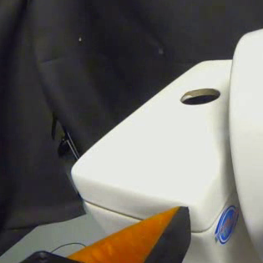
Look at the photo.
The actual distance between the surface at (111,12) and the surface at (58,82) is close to 0.350 metres.
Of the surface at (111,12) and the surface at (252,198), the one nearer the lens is the surface at (252,198).
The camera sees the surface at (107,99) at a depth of 0.964 metres.
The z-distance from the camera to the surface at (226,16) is 0.623 metres.
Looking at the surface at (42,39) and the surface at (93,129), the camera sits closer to the surface at (42,39).
